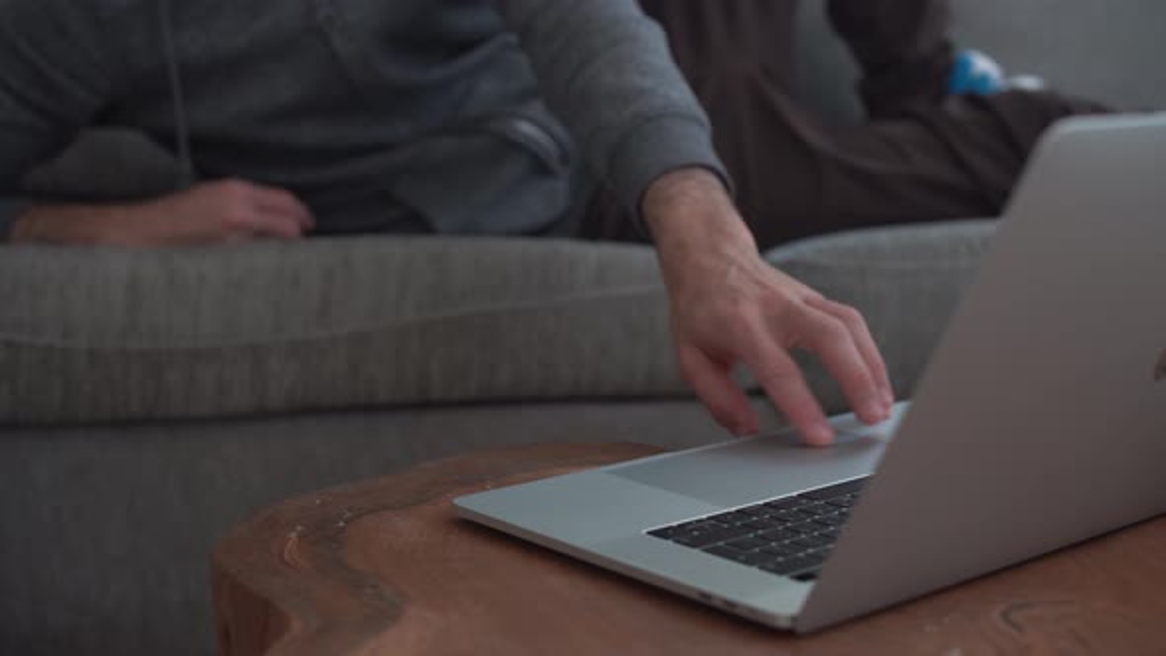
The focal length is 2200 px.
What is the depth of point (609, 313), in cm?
176.4
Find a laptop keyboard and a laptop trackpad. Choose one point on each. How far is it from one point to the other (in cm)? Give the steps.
Laptop keyboard: pixel (773, 530), depth: about 111.5 cm
Laptop trackpad: pixel (755, 469), depth: about 122.0 cm
Offset in the image plane: about 2.4 cm
Depth offset = 122.0 - 111.5 = 10.5 cm
Total distance = sqrt(offset in the image plane^2 + depth offset^2) = sqrt(2.4^2 + 10.5^2) = 10.8 cm
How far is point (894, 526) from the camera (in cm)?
101.9
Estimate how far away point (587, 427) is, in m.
1.789
